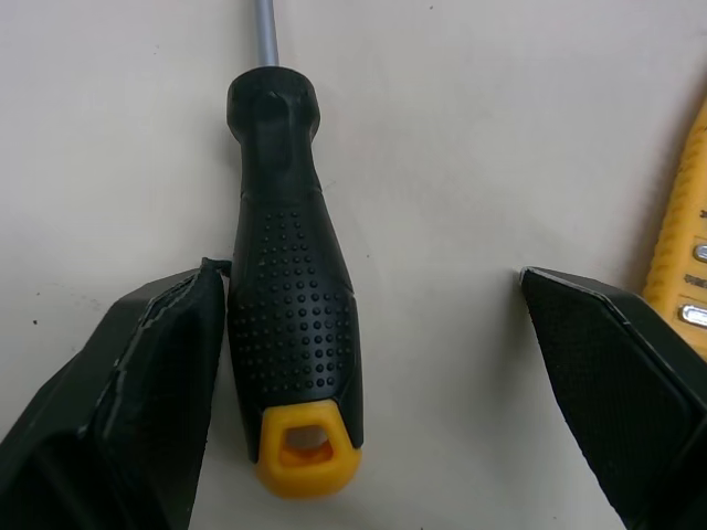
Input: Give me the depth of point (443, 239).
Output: about 11 cm
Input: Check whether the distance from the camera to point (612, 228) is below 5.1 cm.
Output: no
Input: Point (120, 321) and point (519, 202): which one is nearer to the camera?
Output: point (120, 321)
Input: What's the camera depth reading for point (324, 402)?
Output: about 8 cm
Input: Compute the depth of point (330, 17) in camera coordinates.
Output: about 12 cm
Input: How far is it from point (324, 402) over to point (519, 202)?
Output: about 7 cm
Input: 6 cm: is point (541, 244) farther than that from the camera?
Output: yes
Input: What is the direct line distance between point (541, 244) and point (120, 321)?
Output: about 9 cm
